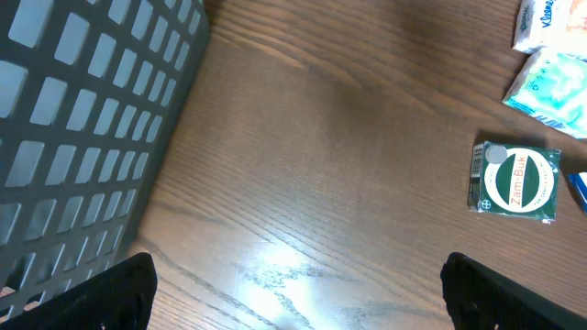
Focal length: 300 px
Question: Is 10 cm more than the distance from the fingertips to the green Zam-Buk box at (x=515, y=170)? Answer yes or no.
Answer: No.

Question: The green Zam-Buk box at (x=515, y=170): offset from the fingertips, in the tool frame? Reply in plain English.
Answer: Using the gripper's own axes, the move from the fingertips to the green Zam-Buk box at (x=515, y=170) is 7.5 in to the right, 1.7 in down and 6.2 in forward.

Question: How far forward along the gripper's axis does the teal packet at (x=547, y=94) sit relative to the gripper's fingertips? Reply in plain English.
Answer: Looking down the gripper's axis, the fingertips are behind the teal packet at (x=547, y=94) by 7.2 in.

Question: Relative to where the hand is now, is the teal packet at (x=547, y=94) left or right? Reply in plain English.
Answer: The teal packet at (x=547, y=94) lies to the gripper's right.

